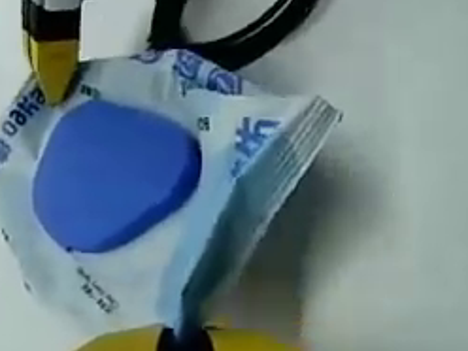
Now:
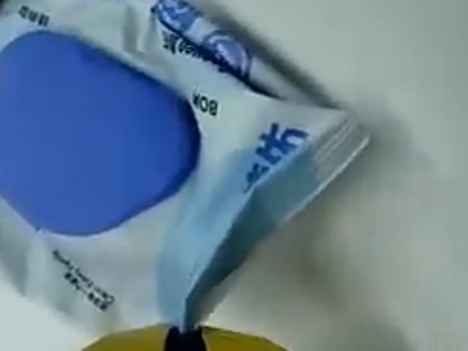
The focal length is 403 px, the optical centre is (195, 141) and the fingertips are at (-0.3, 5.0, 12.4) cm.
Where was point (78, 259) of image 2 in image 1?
[96, 273]
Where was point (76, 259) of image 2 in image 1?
[95, 273]
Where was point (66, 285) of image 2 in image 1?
[82, 295]
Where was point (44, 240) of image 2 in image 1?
[72, 260]
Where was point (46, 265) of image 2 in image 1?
[70, 279]
